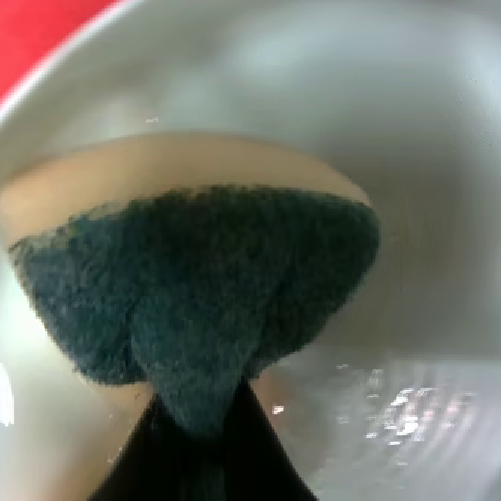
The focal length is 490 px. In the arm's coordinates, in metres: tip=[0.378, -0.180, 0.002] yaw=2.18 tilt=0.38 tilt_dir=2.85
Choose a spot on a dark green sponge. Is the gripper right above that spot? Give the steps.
Dark green sponge: pixel (187, 282)
Spot straight below the gripper: (202, 404)
Gap right in the picture ≈ -0.004 m
Gap up in the picture ≈ 0.027 m
Picture right, in the arm's axes = (cos(yaw), sin(yaw)) = (cos(2.18), sin(2.18)) = (-0.572, 0.820)
Picture up, in the arm's axes = (-sin(yaw), cos(yaw)) = (-0.820, -0.572)
Move = gap right × picture right + gap up × picture up = -0.004 × (-0.572, 0.820) + 0.027 × (-0.820, -0.572) = (-0.020, -0.019) m
New position = tip + move = (0.378, -0.180) + (-0.020, -0.019) = (0.358, -0.199) m
Length of the move = √((-0.020)² + (-0.019)²) = 0.028 m
Lined up (within 0.02 m)? 0.028 ≥ 0.02, so no
